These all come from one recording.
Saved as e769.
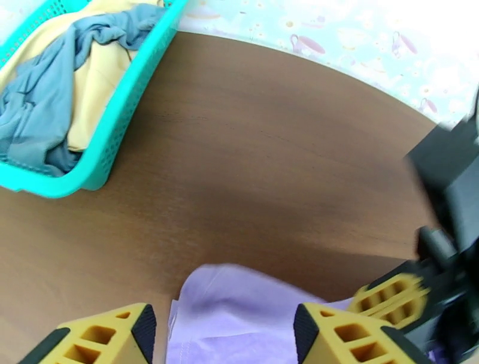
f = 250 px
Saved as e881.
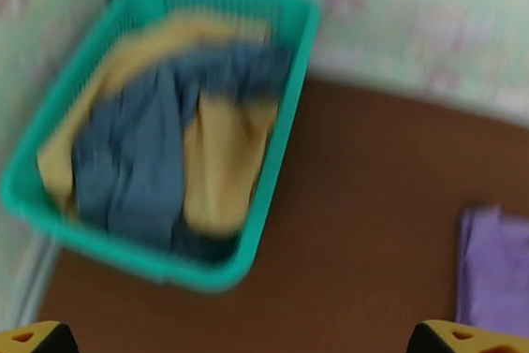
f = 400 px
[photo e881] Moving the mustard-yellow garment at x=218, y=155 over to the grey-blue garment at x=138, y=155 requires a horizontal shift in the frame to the left.
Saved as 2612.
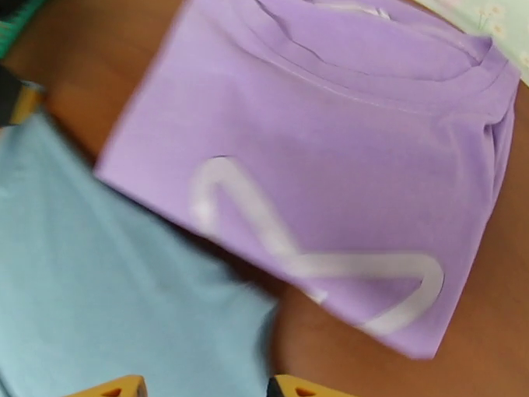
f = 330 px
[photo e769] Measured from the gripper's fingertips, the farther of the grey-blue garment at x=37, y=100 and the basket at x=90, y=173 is the grey-blue garment.
